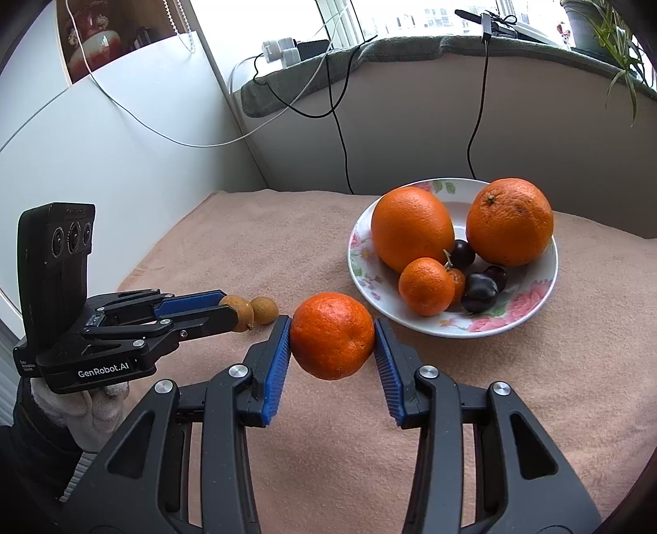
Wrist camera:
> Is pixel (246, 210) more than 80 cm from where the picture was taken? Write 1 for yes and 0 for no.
0
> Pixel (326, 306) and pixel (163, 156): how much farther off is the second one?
Pixel (163, 156) is farther from the camera than pixel (326, 306) by 28.0 cm.
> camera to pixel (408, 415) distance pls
Measured from the camera, pixel (408, 415) is 6.3 cm away.
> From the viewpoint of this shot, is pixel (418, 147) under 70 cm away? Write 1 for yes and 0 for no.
1
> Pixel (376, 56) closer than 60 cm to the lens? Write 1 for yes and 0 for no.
1
